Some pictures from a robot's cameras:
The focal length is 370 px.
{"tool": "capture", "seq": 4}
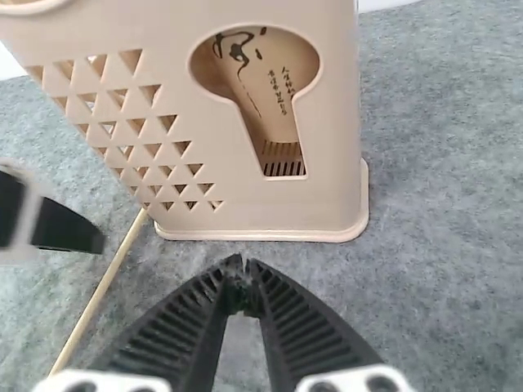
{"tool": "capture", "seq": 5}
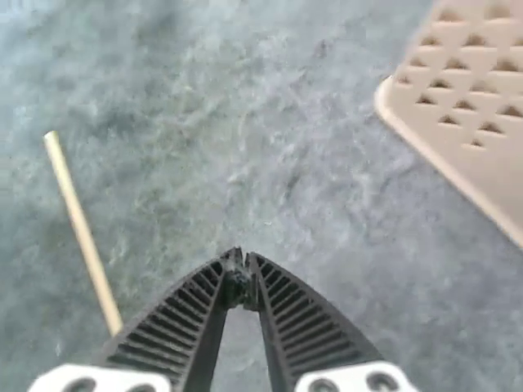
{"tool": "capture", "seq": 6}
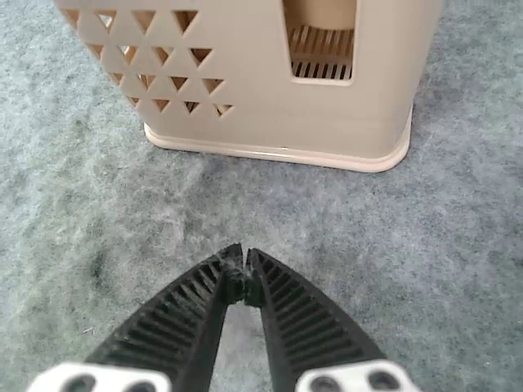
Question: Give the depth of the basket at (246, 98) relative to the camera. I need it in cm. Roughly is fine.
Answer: The basket at (246, 98) sits about 16 cm away.

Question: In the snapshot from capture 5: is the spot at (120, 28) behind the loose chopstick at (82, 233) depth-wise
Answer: yes

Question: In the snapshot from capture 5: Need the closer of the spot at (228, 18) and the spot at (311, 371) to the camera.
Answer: The spot at (311, 371), by the look of it.

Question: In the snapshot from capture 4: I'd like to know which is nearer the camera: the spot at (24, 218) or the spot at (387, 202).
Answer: The spot at (24, 218), by the look of it.

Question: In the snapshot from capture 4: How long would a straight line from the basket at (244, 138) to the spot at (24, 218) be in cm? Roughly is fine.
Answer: Straight line: 11 cm.

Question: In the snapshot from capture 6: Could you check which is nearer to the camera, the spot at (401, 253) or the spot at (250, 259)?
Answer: Should be the spot at (250, 259).

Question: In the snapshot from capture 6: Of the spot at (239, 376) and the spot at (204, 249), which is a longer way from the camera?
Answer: The spot at (204, 249), I'd say.

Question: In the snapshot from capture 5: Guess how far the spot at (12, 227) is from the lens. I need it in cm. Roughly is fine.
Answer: 20 cm or so.

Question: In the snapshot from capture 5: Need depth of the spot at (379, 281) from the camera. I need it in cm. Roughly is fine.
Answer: Maybe 20 cm.

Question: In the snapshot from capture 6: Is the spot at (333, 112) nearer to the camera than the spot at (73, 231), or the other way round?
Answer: It's the spot at (333, 112).

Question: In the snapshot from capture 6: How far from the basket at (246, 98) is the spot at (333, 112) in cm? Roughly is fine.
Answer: 4 cm or so.

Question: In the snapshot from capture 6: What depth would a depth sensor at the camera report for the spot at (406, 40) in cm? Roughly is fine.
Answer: Depth: 11 cm.

